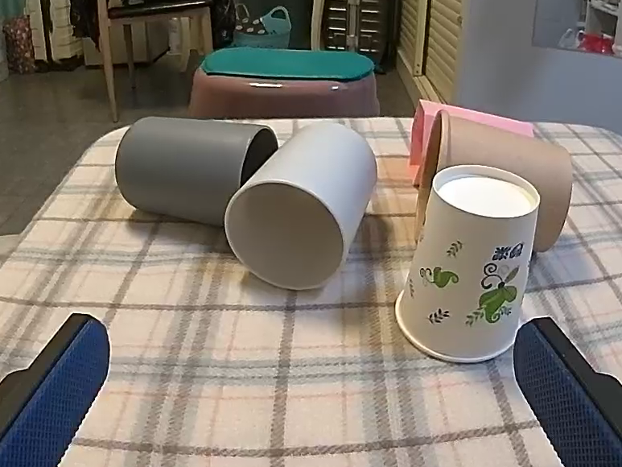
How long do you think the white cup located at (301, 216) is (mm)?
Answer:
112 mm
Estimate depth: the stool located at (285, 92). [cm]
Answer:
79.3 cm
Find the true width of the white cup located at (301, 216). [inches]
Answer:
2.6 in
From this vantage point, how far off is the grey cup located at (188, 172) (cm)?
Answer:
31.2 cm
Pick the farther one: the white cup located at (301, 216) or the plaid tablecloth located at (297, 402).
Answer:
the white cup
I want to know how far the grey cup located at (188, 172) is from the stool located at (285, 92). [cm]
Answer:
50.1 cm
